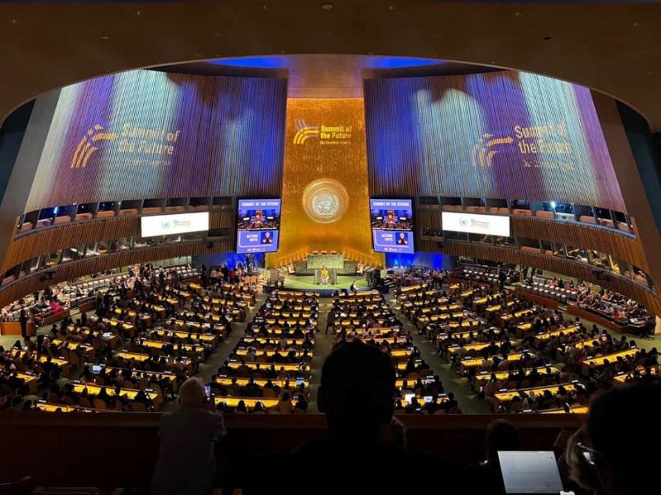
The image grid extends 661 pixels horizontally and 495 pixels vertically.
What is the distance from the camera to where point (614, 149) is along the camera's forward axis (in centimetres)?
1156

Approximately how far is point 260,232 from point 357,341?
2477 cm

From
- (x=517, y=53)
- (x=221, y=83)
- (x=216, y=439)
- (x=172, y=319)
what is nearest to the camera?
(x=216, y=439)

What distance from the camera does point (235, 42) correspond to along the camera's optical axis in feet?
20.7

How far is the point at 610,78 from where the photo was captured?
7281 mm

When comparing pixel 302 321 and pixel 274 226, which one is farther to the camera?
pixel 274 226

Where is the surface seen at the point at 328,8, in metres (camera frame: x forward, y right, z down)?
(5.35, -0.02, -2.51)

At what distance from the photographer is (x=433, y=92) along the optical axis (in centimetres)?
2261

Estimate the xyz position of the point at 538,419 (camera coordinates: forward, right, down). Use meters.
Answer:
(3.26, 1.33, 1.10)

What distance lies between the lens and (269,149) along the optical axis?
25.0m

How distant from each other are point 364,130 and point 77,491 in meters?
27.3

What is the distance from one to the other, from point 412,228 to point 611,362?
12337mm

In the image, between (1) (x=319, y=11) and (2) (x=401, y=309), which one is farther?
(2) (x=401, y=309)

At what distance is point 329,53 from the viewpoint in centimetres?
721

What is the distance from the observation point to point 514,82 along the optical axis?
1863 cm

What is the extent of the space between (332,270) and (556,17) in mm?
23835

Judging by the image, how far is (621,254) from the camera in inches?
602

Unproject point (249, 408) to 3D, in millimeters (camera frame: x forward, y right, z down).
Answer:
(10717, -1707, 3394)

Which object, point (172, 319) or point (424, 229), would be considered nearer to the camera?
point (172, 319)

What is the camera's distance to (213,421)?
2.69 meters

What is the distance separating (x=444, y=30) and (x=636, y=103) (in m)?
4.48

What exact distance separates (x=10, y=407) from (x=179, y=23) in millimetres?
10184

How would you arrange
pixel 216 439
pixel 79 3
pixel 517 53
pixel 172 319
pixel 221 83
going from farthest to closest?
pixel 221 83
pixel 172 319
pixel 517 53
pixel 79 3
pixel 216 439
